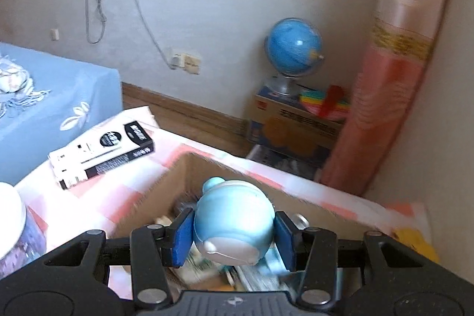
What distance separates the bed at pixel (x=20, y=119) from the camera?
55.7cm
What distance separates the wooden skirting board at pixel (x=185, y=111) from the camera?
144.0cm
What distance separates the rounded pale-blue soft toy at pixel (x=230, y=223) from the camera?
11.9cm
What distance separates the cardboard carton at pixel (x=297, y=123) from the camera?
97.0cm
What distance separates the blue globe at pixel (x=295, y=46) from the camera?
86.9cm
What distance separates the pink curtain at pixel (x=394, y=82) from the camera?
60.7cm
